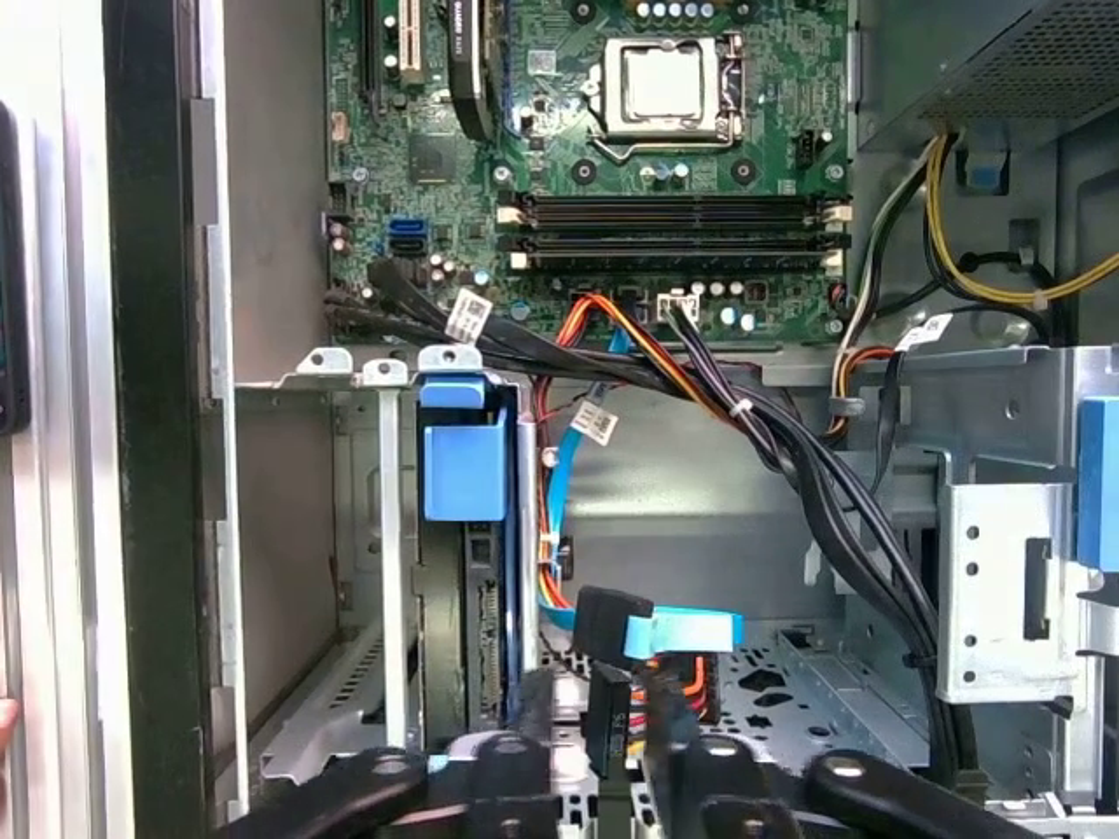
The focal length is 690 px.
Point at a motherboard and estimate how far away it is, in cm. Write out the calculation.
Position in the image: (642, 152)
Edges: (329, 173), (847, 173)
Size in pixels = 847 - 329 = 518 px
Actual size ≈ 24.3 cm
Distance = focal length × actual size / size in pixels = 690 × 24.3 / 518 = 32.4 cm
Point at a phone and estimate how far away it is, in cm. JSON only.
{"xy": [13, 296], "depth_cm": 33.5}
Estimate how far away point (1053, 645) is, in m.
0.19
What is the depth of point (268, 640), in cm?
24.9
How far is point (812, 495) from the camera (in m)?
0.24
